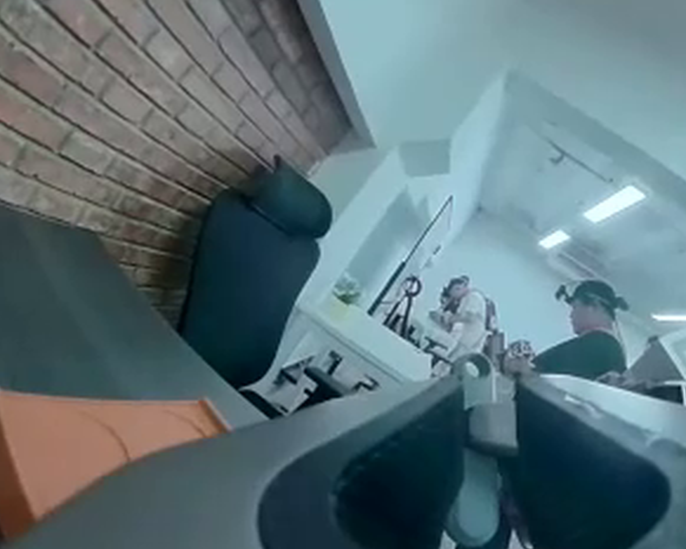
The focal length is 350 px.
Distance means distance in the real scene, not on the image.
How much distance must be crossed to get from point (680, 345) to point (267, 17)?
0.911m

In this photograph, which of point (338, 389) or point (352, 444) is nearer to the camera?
point (352, 444)

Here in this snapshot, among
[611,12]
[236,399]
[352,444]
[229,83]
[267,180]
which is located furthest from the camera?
[611,12]

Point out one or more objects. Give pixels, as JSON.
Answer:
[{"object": "box", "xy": [83, 446]}]

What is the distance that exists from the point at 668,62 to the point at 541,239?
3.702 m

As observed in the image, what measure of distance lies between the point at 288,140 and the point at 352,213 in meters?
0.385

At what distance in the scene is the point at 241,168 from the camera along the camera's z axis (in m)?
1.019

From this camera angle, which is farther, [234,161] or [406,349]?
[406,349]

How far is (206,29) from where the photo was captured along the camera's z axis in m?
0.631

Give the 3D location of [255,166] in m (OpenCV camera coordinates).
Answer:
(-0.266, -0.306, 1.061)

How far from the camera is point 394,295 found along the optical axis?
8.507 feet

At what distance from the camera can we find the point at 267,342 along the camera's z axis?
4.019 ft

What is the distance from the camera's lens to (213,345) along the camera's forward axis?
1.026m

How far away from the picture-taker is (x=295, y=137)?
3.641 ft

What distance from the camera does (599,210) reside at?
3.012m

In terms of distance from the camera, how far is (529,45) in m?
1.242

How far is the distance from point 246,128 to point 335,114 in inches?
14.98

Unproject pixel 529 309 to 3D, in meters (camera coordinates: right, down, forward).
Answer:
(2.484, 0.571, 4.468)
